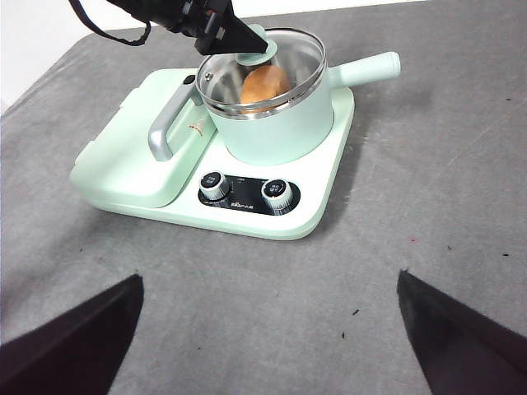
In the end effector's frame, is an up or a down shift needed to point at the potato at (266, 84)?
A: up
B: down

A: up

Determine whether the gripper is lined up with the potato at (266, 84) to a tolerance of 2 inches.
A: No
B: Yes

B: Yes

